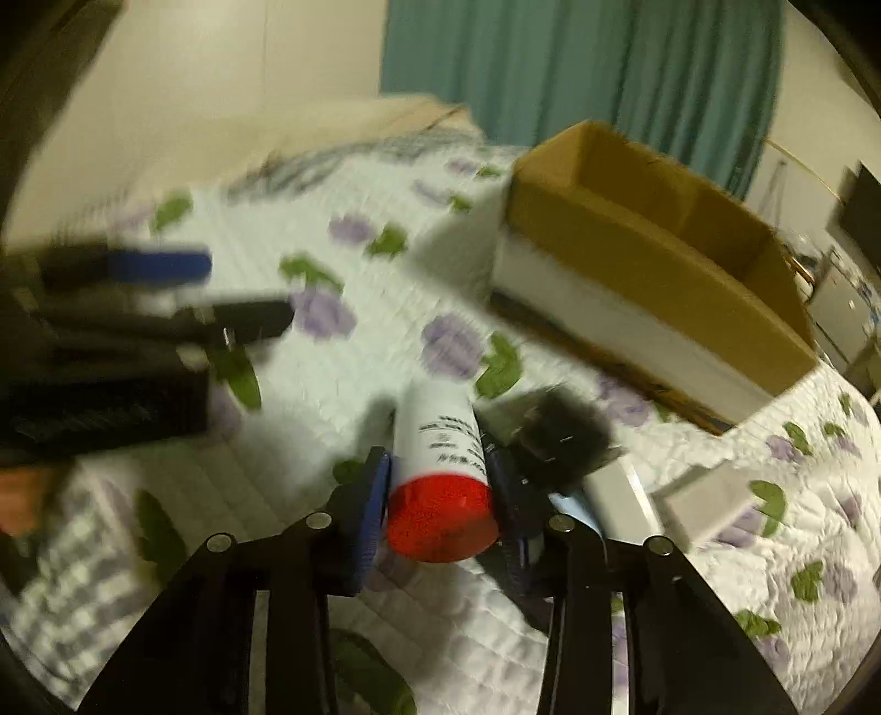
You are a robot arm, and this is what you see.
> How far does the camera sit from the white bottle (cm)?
11.3 cm.
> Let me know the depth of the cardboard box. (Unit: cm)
13.9 cm.
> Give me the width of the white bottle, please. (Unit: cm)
3.1 cm.
